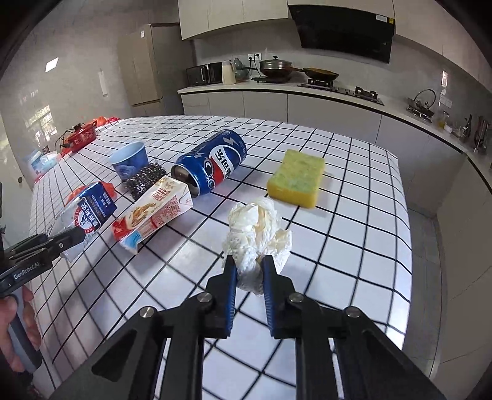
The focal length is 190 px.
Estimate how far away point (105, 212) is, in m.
0.197
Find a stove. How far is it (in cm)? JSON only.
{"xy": [338, 89], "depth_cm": 121.6}
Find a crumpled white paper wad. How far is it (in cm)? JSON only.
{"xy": [256, 230], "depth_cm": 12.6}
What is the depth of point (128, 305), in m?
0.147
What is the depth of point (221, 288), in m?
0.085
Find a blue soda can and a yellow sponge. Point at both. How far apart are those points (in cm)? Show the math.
Blue soda can: at (211, 164), depth ≈ 22.8 cm
Yellow sponge: at (297, 177), depth ≈ 23.5 cm
Offset in the image plane ≈ 11.1 cm
Depth offset = 23.5 − 22.8 = 0.7 cm
Distance = √(offset in the image plane² + depth offset²) = √(11.1² + 0.7²) = 11.1 cm
